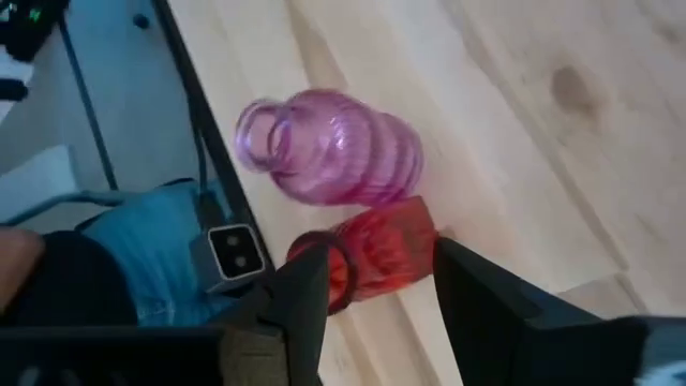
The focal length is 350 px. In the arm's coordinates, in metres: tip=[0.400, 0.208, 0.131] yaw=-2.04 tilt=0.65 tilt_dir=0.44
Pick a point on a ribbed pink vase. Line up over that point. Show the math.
Ribbed pink vase: pixel (337, 150)
Where the gripper would land: (473, 227)
Offset right in the image ~ -0.040 m
Offset up in the image ~ 0.040 m
Image right, in the arm's axes = (cos(yaw), sin(yaw)) = (cos(-2.04), sin(-2.04)) = (-0.452, -0.892)
Image up, in the arm's axes = (-sin(yaw), cos(yaw)) = (0.892, -0.452)
Move = offset right * image right + offset up * image up = -0.040 * (-0.452, -0.892) + 0.040 * (0.892, -0.452) = (0.054, 0.018) m
New position = tip + move = (0.400, 0.208) + (0.054, 0.018) = (0.454, 0.226) m
Length of the move = sqrt(0.054**2 + 0.018**2) = 0.057 m
Lined up to begin with (within 0.02 m)? 0.057 >= 0.02, so no
